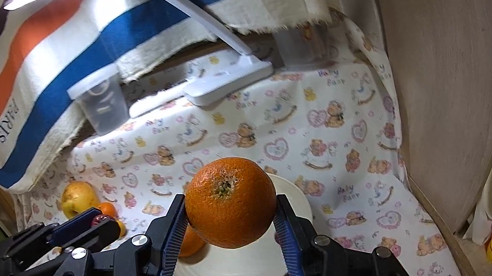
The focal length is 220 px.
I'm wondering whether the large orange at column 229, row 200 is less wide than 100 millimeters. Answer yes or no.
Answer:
Yes.
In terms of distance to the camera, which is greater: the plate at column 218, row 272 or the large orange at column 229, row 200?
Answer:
The plate.
